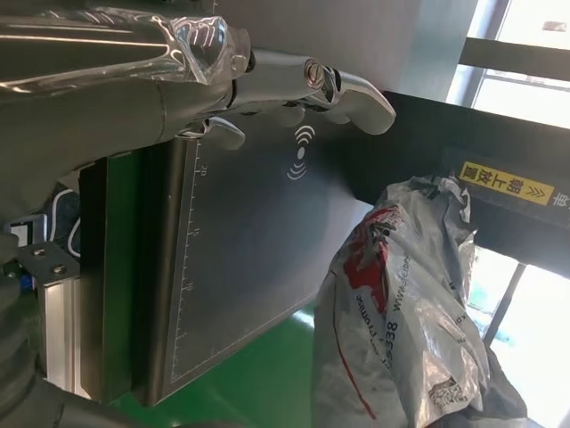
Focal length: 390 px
**Question:** The surface at (x=449, y=113) is how far from the camera?
**Answer:** 41.4 centimetres.

**Question:** delta depth the surface at (x=515, y=173) vs the surface at (x=177, y=172)?
**Answer:** 13.1 centimetres.

**Question:** Find the real distance, not the image one, between the surface at (x=515, y=173) and the surface at (x=445, y=116).
**Answer:** 9.3 centimetres.

